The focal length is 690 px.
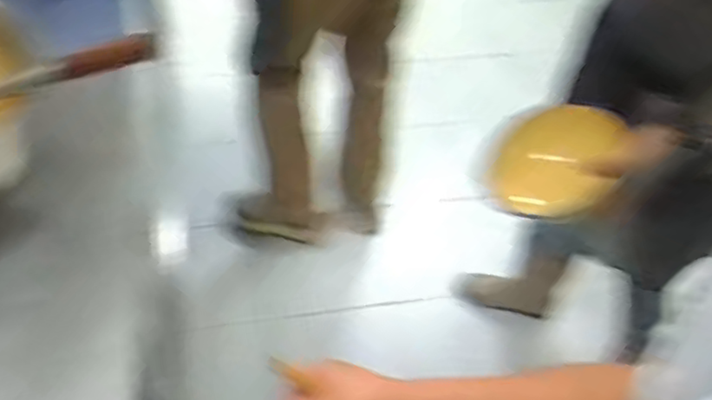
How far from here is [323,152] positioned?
5.600 feet

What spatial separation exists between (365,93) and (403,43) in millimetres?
815

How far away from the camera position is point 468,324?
1.678 meters

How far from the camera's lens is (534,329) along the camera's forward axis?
1686 mm

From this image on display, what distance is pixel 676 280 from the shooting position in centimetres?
43.6

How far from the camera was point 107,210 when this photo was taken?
149.0 cm

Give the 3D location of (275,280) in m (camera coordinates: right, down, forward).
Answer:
(-0.206, 0.207, 1.764)

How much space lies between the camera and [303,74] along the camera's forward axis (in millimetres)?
1568

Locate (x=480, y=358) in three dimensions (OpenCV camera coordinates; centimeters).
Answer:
(30.4, 38.5, 168.6)

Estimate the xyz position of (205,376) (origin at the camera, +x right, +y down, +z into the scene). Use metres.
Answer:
(-0.317, 0.373, 1.460)

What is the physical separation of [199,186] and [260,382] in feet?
1.680

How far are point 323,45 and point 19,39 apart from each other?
72.7cm

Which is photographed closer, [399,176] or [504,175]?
[504,175]

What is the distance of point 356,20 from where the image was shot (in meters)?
1.448

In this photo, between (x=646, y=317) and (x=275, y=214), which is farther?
(x=275, y=214)

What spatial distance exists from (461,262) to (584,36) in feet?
2.819

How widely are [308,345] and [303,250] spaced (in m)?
0.263

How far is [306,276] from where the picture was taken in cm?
179.5

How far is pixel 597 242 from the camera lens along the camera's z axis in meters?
1.108

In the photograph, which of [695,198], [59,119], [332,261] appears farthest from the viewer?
[332,261]

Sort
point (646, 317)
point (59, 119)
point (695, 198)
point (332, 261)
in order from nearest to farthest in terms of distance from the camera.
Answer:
point (695, 198)
point (646, 317)
point (59, 119)
point (332, 261)

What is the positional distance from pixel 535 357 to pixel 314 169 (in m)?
0.707

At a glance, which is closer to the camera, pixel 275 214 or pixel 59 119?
pixel 59 119
